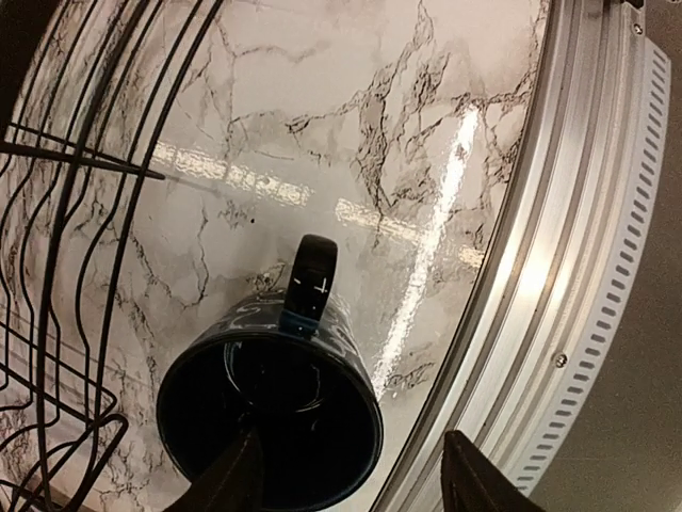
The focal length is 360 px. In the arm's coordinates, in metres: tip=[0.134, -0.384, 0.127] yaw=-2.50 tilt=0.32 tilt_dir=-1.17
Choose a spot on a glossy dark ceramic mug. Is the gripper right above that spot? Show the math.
Glossy dark ceramic mug: at (278, 367)
Going straight down, the gripper lands at: (335, 331)
Gap right in the picture ~ -0.034 m
Gap up in the picture ~ -0.018 m
Picture right, in the arm's axes = (cos(yaw), sin(yaw)) = (cos(-2.50), sin(-2.50)) = (-0.801, -0.598)
Picture up, in the arm's axes = (-sin(yaw), cos(yaw)) = (0.598, -0.801)
Move = gap right * picture right + gap up * picture up = -0.034 * (-0.801, -0.598) + (-0.018) * (0.598, -0.801) = (0.016, 0.035) m
Goal = tip + move = (0.134, -0.384) + (0.016, 0.035) = (0.150, -0.349) m
Distance to move = sqrt(0.016**2 + 0.035**2) = 0.038 m
Lined up (within 0.02 m)? 0.038 >= 0.02, so no
